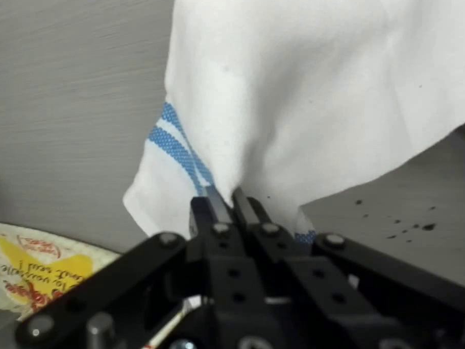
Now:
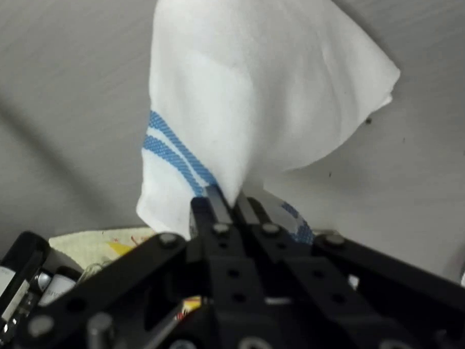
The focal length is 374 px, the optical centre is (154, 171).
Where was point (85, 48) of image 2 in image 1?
[22, 61]
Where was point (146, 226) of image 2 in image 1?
[33, 228]
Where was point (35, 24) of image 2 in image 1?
out of view
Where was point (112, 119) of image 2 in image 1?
[28, 124]
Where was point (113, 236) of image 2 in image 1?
[1, 230]
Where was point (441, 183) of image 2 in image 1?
hidden
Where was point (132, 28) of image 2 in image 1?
[61, 60]
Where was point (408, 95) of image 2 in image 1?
hidden
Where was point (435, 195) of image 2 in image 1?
hidden
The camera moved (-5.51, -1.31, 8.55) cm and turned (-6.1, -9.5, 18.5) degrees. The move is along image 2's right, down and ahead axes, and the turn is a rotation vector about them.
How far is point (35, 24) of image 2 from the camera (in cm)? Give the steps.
In image 1: out of view, so can't triangulate
Estimated depth: about 36.4 cm
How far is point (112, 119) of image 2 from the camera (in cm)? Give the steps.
In image 1: (28, 124)
Lens distortion: small
Corrected for the turn = (28, 124) rotated by (6.1, 9.5, -18.5) degrees = (78, 118)
Parallax in x = 78 - 112 = -34 px
Pixels from centre = 78 - 154 = -76 px
Depth = (focal length * move right - pixels from centre * move ahead) / parallax = (374 * (-5.51) - (-76) * 8.55) / (-34) = (-2060.74 - (-649.8)) / (-34) = -1410.94 / (-34) = 41.5 cm
